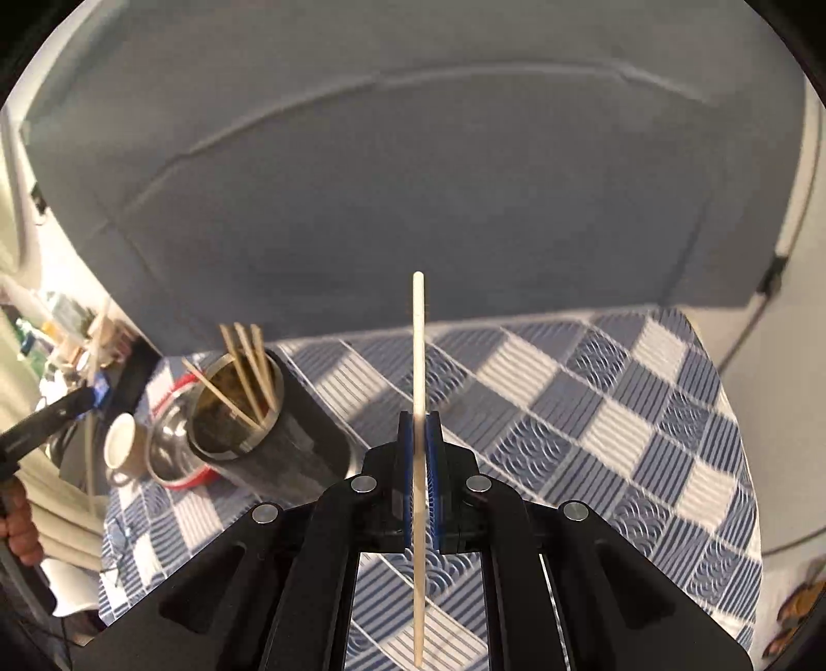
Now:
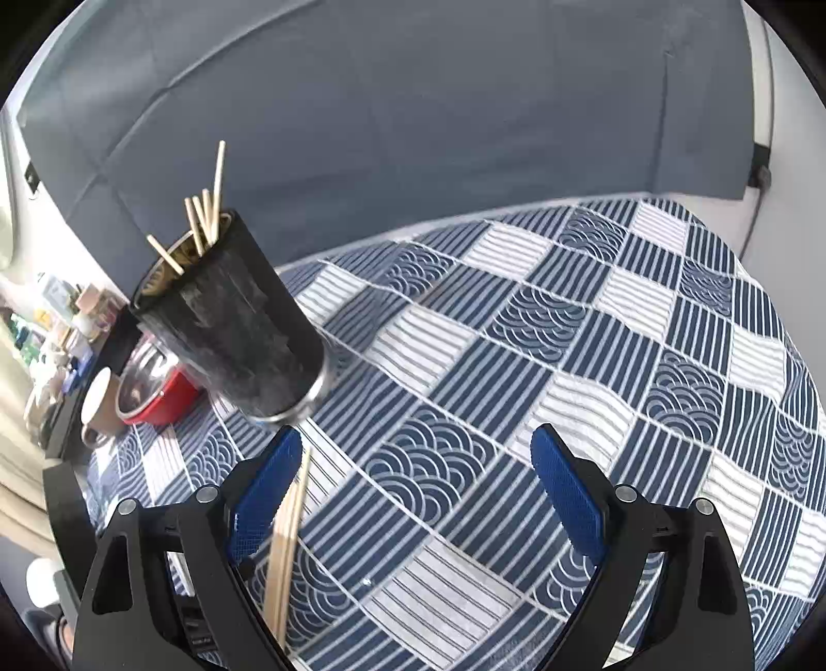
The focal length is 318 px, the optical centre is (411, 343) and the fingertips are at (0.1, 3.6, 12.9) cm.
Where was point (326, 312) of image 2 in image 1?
[350, 407]
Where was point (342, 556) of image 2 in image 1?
[366, 613]
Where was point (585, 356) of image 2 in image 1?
[564, 488]
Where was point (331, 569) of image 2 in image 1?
[358, 622]
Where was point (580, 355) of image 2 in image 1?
[558, 487]
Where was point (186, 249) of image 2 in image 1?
[227, 379]
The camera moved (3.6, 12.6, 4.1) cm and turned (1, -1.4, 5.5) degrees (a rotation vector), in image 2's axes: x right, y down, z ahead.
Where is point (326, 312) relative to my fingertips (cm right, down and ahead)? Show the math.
In image 1: (350, 407)
Lens distortion: small
Corrected for the turn = (350, 407) rotated by (-1, 1.4, -5.5) degrees = (364, 418)
Shift in y = 418 - 312 = 106 px
Pixels from centre = 418 - 343 = 75 px
Depth = (focal length × move down - pixels from centre × move ahead) / shift = (318 × 12.6 - 75 × 4.1) / 106 = (4006.8 - 307.5) / 106 = 3699.3 / 106 = 34.9 cm
Right of the camera ≈ -9.7 cm
Down from the camera ≈ -3.6 cm
From the fingertips = (right, down, depth) - fingertips = (-9.7, -3.6, 34.9) - (0.1, 3.6, 12.9) = (-9.8, -7.2, 22.0) cm
Is that point where the fingertips would close? no
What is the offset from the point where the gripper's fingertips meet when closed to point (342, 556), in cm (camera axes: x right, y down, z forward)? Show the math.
In image 1: (366, 613)
Lens distortion: too large to triangulate
Estimated depth ≈ 18.0 cm
Right of the camera ≈ -4.8 cm
Down from the camera ≈ 14.7 cm
From the fingertips = (right, down, depth) - fingertips = (-4.8, 14.7, 18.0) - (0.1, 3.6, 12.9) = (-4.9, 11.1, 5.1) cm
Is that point where the fingertips would close? no
